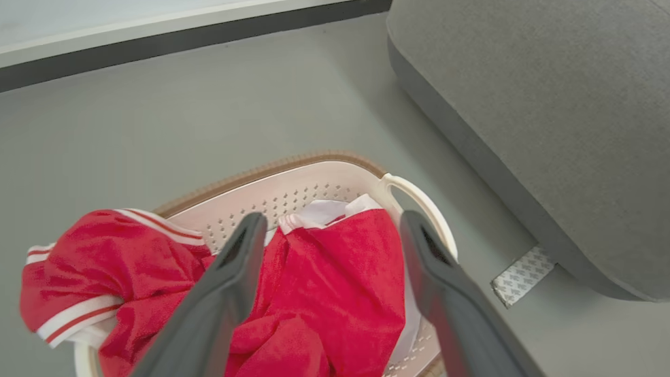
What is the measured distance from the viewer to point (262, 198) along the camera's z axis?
1.181 feet

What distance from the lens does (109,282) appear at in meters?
0.233

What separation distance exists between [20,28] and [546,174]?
755 mm

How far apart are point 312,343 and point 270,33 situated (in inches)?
24.88

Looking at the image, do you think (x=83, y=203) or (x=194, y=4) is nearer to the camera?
(x=83, y=203)

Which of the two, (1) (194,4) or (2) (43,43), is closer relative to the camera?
(2) (43,43)

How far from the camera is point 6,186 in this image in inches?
16.81

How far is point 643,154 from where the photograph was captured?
12.70 inches

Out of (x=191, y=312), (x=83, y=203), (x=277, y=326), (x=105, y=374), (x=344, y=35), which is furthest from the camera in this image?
(x=344, y=35)

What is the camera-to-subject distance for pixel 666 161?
0.310 metres

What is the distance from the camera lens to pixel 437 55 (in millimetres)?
489

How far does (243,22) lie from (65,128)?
0.360 metres

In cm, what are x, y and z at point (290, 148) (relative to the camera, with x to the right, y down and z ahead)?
(-7.4, -6.6, 54.9)

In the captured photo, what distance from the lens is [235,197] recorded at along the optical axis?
0.337 meters

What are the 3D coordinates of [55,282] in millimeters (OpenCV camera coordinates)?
(-194, 65, 218)

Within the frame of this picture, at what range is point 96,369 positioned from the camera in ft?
0.681

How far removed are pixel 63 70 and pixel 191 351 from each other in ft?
2.197

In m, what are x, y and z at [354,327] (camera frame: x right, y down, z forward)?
(0.019, 0.131, 0.309)

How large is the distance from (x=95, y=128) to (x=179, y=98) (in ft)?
0.450

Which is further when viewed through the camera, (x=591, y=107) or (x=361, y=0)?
(x=361, y=0)

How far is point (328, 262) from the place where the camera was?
35.1 cm

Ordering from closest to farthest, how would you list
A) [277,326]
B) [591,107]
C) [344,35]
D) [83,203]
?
[277,326] → [591,107] → [83,203] → [344,35]

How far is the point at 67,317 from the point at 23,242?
28.5 cm
